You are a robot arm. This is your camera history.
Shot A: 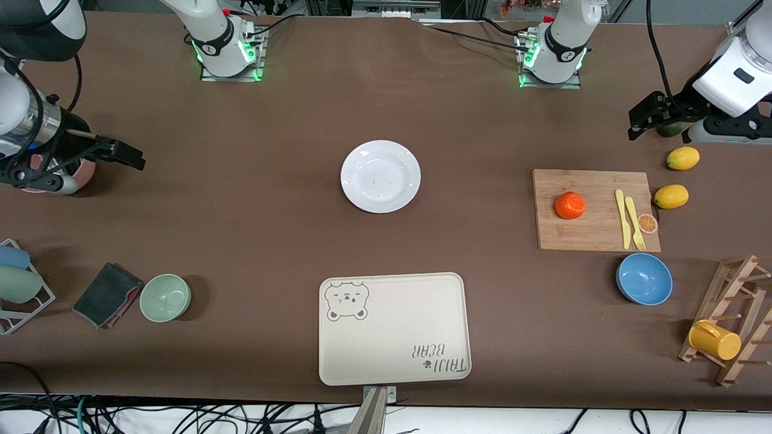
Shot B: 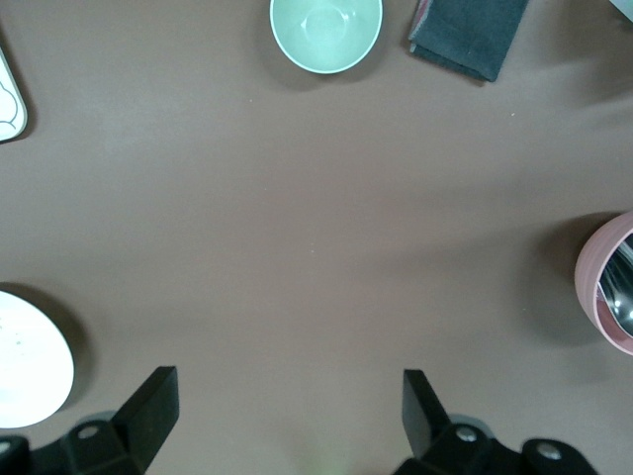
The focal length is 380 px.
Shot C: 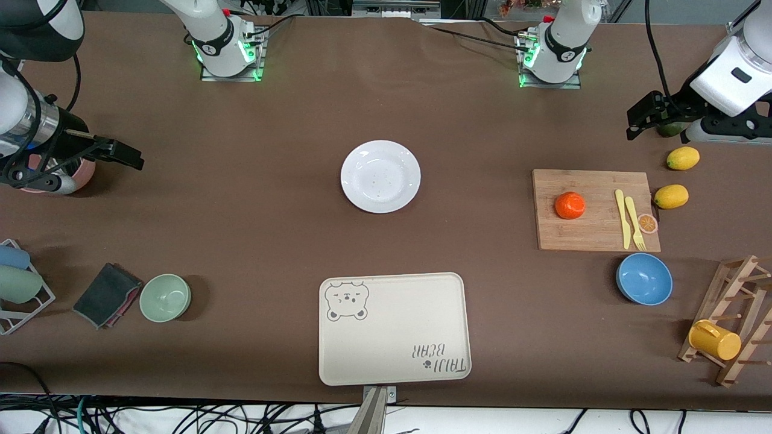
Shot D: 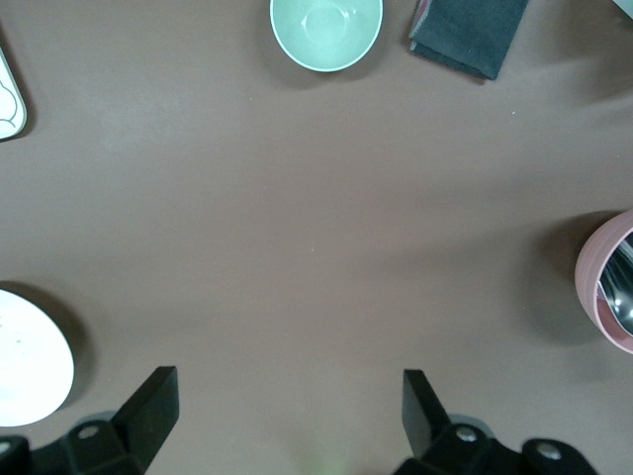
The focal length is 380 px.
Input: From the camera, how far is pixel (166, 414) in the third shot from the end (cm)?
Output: 14.0
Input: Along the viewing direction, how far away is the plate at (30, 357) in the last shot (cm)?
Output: 56.3
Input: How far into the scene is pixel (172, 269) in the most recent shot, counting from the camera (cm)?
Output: 53.7
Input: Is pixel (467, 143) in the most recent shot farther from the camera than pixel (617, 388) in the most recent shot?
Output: no
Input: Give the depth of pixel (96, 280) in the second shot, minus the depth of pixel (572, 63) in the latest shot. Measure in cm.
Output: 7.3
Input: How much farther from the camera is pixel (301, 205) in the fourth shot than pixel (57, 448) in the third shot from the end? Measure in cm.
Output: 41.3
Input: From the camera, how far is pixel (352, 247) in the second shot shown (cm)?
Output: 52.9
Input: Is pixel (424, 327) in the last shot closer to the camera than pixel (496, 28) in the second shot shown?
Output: no
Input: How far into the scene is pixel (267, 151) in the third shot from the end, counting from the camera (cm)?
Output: 49.7
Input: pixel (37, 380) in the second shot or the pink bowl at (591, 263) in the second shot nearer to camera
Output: pink bowl at (591, 263) in the second shot
